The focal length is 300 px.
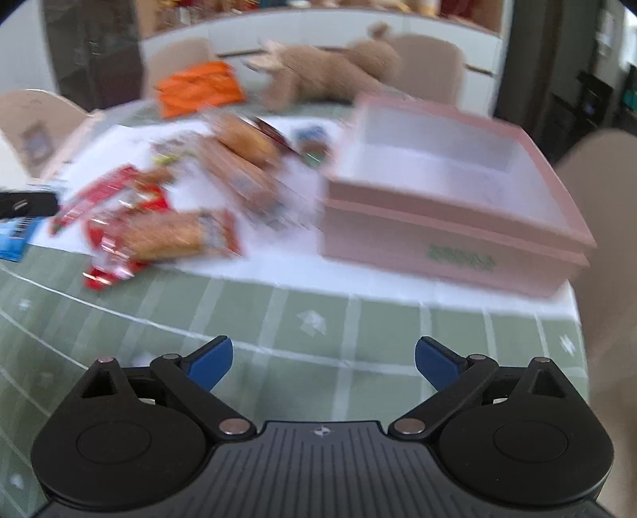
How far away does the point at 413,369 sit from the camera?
0.161m

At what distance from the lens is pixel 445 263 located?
0.188 m

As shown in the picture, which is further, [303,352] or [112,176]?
[112,176]

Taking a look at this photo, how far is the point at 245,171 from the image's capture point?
23.6 cm

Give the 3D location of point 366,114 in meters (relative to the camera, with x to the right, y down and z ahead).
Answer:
(0.052, -0.179, 0.310)

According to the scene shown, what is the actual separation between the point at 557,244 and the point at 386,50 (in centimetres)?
40.1

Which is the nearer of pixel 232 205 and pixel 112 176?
pixel 232 205

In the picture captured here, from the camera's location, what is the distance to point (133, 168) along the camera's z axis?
312 mm

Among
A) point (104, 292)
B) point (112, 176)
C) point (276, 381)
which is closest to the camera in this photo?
point (276, 381)

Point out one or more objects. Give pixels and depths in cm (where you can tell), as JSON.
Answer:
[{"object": "red bag", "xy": [159, 238], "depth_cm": 19.3}, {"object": "open pink box", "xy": [450, 191]}, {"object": "brown plush toy", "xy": [330, 75], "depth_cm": 39.7}]

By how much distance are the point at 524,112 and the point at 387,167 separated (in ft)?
9.986

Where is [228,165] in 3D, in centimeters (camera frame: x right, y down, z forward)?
(-8.4, -9.3, 24.7)

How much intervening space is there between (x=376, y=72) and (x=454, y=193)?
26.6cm

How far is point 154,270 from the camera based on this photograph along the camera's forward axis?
210mm

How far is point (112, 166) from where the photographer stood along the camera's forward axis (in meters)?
0.336

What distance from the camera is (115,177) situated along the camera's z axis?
11.61 inches

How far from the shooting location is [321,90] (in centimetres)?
41.7

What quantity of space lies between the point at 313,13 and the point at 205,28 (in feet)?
1.612
